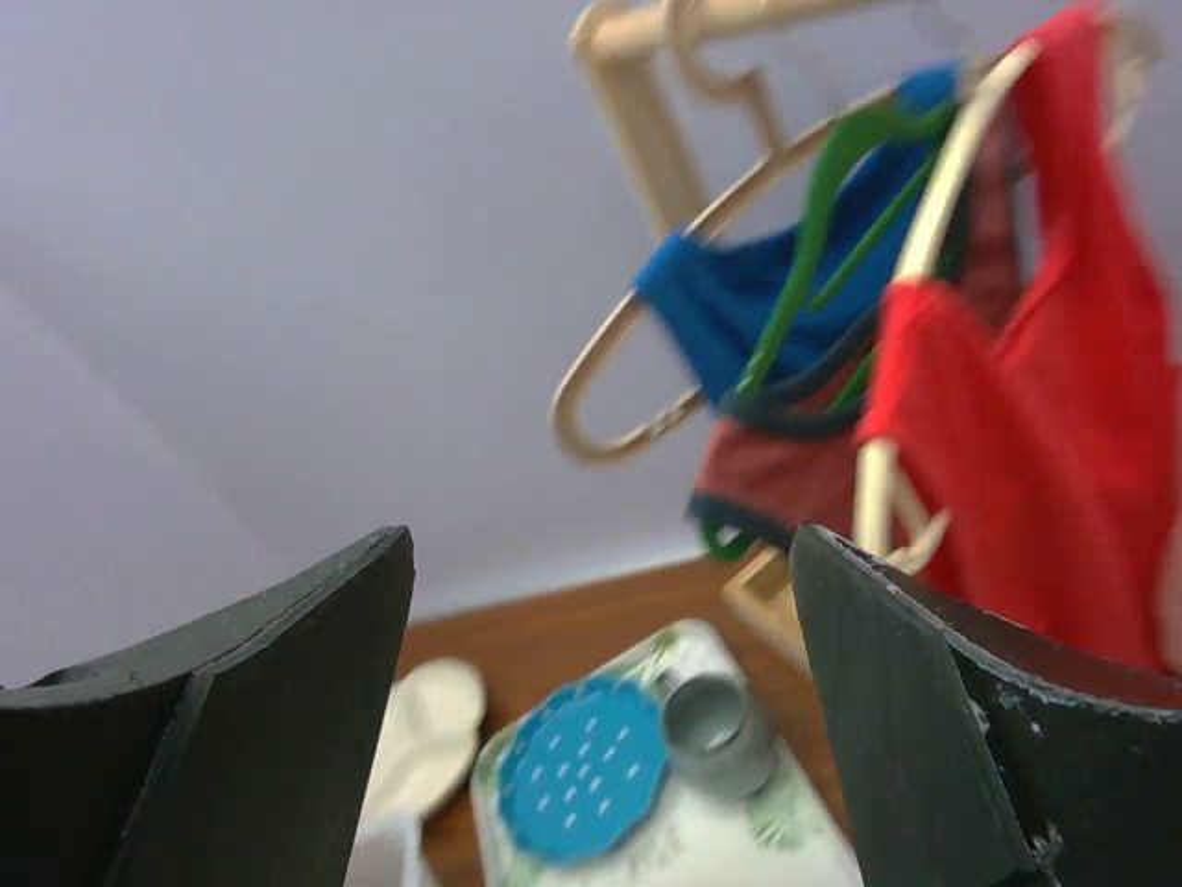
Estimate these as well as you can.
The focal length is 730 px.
Operator: Quick one: is the hook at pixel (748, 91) farther from the lens than the blue dotted plate at pixel (580, 786), or closer?
Robot: closer
Operator: In image coordinates, must the blue dotted plate at pixel (580, 786) move up or down to reach the hook?
Robot: up
Operator: Is a gripper opening of 15 centimeters too small to fit around the blue dotted plate at pixel (580, 786)? (Y/N)
Robot: Y
